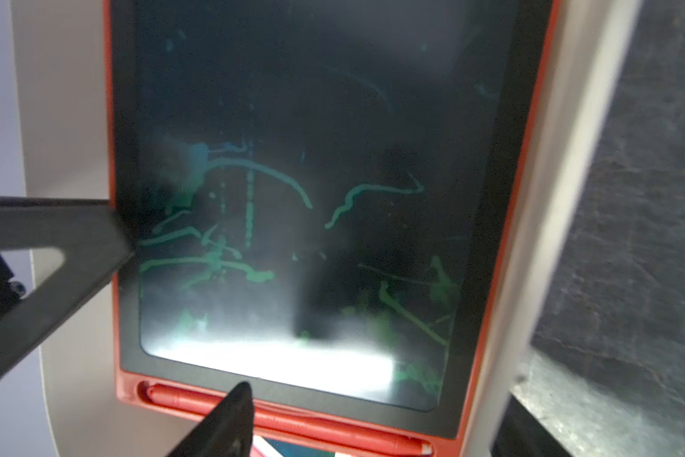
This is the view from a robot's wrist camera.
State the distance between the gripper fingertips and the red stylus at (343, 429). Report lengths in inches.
0.6
